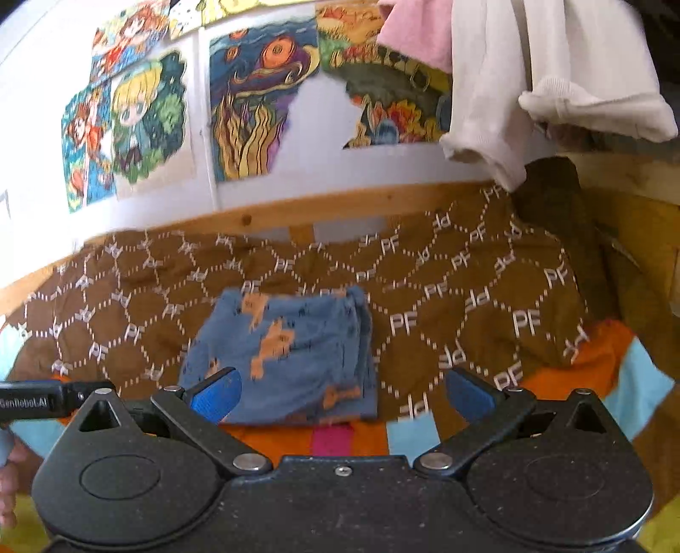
How far away from the viewer does the spot at (421, 441) sit (cm)? about 25.0 cm
How far away from the viewer does the spot at (454, 337) sit (cm)? about 33.3 cm
How far away from the viewer does the spot at (86, 275) sit (cm)? about 42.1 cm
How far away from the viewer does the spot at (338, 364) sit (cm)? about 30.6 cm
